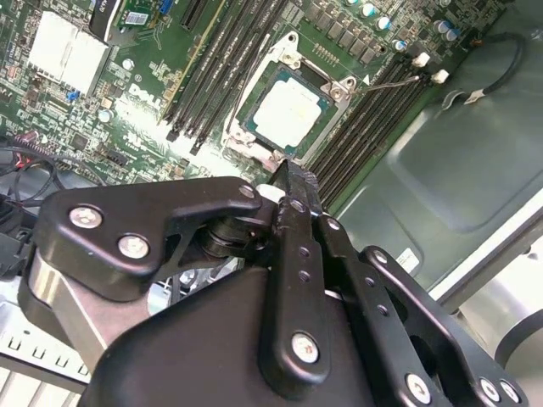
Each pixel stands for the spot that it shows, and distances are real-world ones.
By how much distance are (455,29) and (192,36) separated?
196 mm

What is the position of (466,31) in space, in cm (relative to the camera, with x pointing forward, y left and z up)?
(25.2, -14.9, 12.9)

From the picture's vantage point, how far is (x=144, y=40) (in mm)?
249

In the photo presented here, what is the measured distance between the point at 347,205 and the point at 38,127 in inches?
10.71

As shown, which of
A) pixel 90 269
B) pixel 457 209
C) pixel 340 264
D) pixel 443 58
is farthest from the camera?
pixel 443 58

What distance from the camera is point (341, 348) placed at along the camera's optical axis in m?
0.078

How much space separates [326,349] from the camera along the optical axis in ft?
0.219

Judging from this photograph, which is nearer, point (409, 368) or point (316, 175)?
point (409, 368)

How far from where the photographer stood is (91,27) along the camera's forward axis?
186 millimetres

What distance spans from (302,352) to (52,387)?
1.660 ft

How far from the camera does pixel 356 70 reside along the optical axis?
0.262 meters

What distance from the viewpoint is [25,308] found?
81mm

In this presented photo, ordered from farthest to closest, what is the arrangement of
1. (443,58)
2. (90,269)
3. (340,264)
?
1. (443,58)
2. (340,264)
3. (90,269)

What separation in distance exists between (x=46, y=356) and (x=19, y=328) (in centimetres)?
3.4

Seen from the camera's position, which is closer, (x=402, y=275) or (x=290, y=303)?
(x=290, y=303)

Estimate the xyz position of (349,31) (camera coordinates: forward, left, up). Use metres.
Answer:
(0.245, -0.058, 0.124)

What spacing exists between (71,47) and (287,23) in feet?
0.518

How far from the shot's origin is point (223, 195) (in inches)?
4.23

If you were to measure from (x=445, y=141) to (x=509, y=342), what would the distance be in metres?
0.202

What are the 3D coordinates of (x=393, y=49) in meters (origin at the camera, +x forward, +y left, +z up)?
(0.255, -0.094, 0.116)

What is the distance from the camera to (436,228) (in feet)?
0.661

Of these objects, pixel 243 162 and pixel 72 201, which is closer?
pixel 72 201

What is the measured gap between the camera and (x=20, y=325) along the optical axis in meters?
0.259
